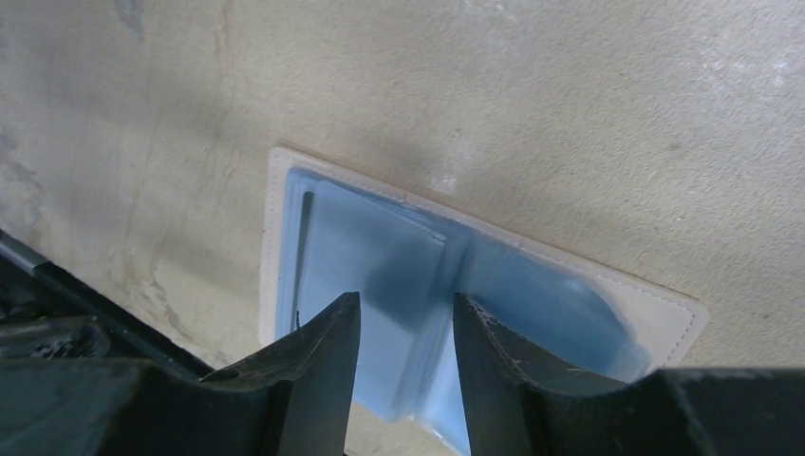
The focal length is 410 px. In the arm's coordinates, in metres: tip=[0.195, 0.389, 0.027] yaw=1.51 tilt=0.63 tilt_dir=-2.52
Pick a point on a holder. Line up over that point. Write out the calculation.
Holder: pixel (380, 238)
Where the gripper would land: (410, 301)
Offset right in the picture: about -0.011 m
Offset up in the picture: about 0.023 m
Picture right, in the arm's axes = (cos(yaw), sin(yaw)) = (cos(1.51), sin(1.51)) = (0.061, 0.998)
Picture up, in the arm's axes = (-sin(yaw), cos(yaw)) = (-0.998, 0.061)
Move = offset right * picture right + offset up * picture up = -0.011 * (0.061, 0.998) + 0.023 * (-0.998, 0.061) = (-0.024, -0.010) m
New position = tip + move = (0.195, 0.389) + (-0.024, -0.010) = (0.171, 0.379) m
Length of the move = sqrt((-0.024)^2 + (-0.010)^2) = 0.026 m
Lined up already (within 0.02 m)? 0.026 >= 0.02, so no
